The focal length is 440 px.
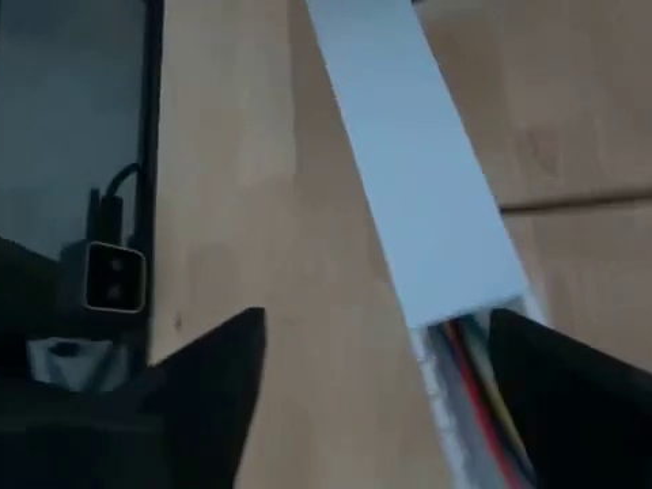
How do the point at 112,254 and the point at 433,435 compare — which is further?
the point at 112,254

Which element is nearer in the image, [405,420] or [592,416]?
[592,416]

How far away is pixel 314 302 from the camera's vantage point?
25.9 centimetres

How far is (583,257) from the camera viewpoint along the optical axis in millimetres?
206

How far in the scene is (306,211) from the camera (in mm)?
275

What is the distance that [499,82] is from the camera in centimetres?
24.6

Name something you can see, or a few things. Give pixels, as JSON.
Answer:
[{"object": "cables", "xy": [482, 366]}]

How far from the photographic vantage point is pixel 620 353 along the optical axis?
0.627 feet

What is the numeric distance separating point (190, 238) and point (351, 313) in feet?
0.43

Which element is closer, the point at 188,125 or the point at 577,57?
the point at 577,57

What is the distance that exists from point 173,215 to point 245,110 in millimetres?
91

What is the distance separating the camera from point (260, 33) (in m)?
0.32

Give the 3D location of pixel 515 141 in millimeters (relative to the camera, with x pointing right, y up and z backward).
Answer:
(101, 55, -233)

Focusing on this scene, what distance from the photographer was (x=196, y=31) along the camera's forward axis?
0.35 m

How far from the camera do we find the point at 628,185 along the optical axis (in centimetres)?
20.5

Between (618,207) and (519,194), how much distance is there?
44 mm

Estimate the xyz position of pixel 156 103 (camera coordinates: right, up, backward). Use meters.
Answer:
(-0.136, 0.113, -0.354)

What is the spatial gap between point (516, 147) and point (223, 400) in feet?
0.69
